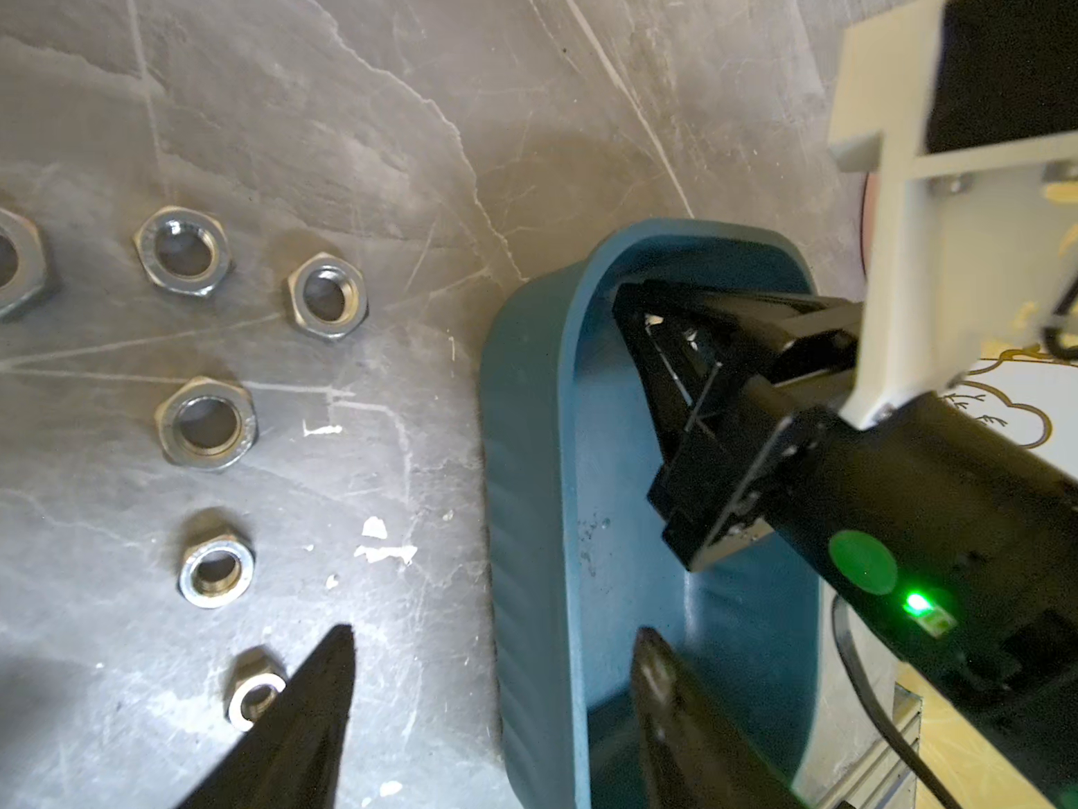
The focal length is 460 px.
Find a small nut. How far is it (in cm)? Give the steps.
Location: (184, 253)
Endpoints: (164, 288), (202, 213)
Span in pixels = sqrt((202 - 164)^2 + (288 - 213)^2) = 84 px
Real span: about 2.2 cm
Depth = focal length * real span / span in pixels = 460 * 2.2 / 84 = 12.0 cm
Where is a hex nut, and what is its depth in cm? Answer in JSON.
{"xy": [216, 588], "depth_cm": 13.9}
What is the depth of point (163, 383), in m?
0.133
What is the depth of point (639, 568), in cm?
24.5
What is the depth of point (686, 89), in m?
0.257
